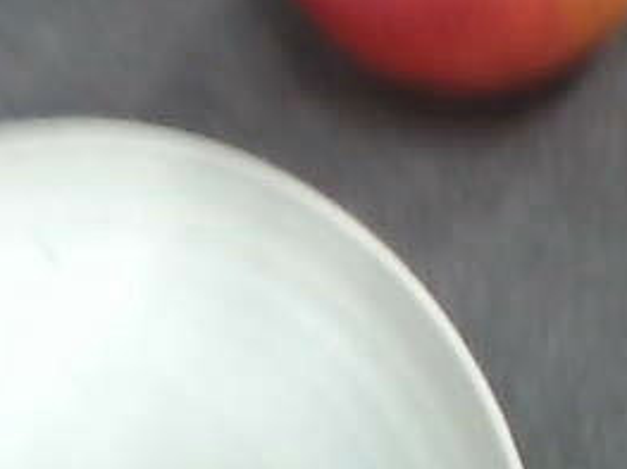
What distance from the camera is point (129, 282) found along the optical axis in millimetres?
232

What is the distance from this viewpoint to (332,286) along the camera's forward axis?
0.205 metres

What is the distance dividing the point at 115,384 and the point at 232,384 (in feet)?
0.089

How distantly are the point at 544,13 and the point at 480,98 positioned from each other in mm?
42

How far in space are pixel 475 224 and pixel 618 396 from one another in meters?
0.046

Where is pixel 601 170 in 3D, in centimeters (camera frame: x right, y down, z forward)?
(5.8, -1.3, 22.1)

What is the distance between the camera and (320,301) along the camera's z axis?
0.207 m

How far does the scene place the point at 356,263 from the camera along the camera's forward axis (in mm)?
201

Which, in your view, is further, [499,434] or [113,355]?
[113,355]

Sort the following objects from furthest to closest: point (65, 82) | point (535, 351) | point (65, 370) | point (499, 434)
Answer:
1. point (65, 82)
2. point (65, 370)
3. point (535, 351)
4. point (499, 434)

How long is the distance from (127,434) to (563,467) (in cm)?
8.9

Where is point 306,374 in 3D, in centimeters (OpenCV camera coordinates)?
(-0.1, 2.7, 21.0)

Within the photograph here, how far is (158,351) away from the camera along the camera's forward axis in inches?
8.92

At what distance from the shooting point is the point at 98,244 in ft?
0.771

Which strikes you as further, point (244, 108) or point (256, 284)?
point (244, 108)

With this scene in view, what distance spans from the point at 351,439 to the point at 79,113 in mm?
109

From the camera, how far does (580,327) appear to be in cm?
21.0

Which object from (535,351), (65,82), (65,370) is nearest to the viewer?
(535,351)

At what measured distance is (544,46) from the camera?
0.200m

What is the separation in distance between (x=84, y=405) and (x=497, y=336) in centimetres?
8.8

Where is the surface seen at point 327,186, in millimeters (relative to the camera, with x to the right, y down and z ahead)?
(3, -10, 236)

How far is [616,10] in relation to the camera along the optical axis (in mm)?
202

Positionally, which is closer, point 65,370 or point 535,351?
point 535,351
